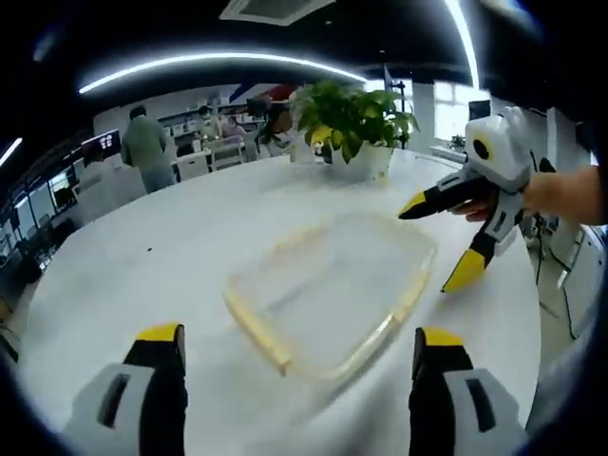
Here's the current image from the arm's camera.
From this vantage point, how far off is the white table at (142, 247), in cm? Close to 31.2 centimeters.
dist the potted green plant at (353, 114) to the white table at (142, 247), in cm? About 58.4 centimeters apart.
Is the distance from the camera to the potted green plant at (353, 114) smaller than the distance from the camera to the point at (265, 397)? No.
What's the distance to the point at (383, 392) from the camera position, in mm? That's 111 millimeters.
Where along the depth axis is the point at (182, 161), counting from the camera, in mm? 2210 millimeters, roughly.
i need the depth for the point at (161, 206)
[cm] Around 52.3 centimeters.
